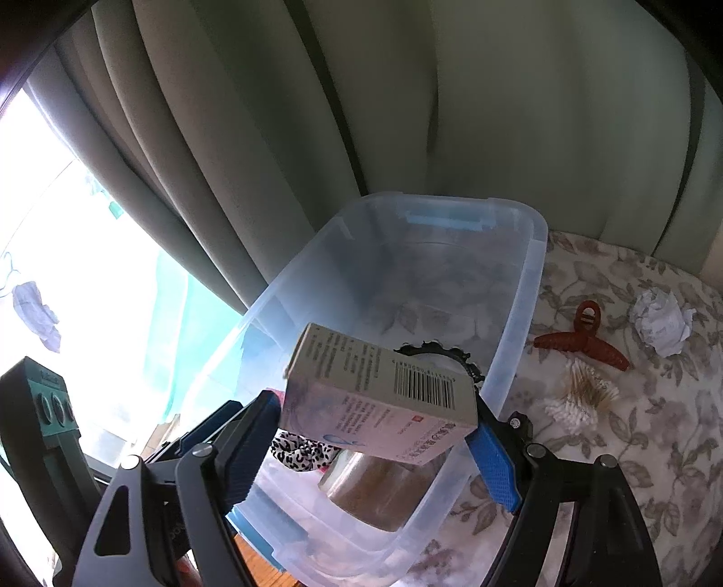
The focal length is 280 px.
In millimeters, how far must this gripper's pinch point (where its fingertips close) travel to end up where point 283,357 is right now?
158

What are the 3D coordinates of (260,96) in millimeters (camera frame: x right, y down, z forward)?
(-112, -235, 213)

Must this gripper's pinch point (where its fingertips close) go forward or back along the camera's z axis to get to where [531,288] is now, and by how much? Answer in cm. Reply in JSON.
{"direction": "forward", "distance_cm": 2.3}

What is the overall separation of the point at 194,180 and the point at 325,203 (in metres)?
0.19

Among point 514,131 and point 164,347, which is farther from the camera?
point 164,347

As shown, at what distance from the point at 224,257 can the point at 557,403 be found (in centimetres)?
37.3

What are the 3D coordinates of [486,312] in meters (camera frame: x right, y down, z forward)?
(0.156, -0.006, 0.337)

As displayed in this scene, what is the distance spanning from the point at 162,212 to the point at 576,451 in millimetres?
512

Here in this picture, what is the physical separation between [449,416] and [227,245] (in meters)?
0.24

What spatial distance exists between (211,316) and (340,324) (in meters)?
0.59

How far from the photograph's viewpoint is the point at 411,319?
14.64 inches

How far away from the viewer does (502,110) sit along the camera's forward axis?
24.4 cm

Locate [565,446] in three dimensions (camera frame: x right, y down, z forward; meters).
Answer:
(0.201, 0.130, 0.203)

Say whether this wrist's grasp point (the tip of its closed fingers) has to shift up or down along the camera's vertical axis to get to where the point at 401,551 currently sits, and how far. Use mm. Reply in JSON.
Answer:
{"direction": "down", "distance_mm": 68}

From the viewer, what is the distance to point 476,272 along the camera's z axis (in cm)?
28.5

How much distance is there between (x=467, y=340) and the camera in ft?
1.06

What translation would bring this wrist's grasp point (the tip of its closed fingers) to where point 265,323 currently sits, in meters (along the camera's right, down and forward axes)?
(-0.092, -0.030, 0.116)

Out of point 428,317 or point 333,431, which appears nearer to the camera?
point 333,431

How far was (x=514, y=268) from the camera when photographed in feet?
0.80

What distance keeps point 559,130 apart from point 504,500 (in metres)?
0.38

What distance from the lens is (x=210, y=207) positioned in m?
0.21

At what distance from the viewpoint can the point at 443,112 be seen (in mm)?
296

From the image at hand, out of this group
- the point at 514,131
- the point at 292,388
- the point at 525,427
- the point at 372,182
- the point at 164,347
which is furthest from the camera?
the point at 164,347

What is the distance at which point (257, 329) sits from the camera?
23.9 centimetres

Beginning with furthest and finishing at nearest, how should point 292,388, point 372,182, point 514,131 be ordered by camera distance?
point 372,182 > point 514,131 > point 292,388

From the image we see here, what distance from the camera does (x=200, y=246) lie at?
0.29 metres

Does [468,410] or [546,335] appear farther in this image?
[546,335]
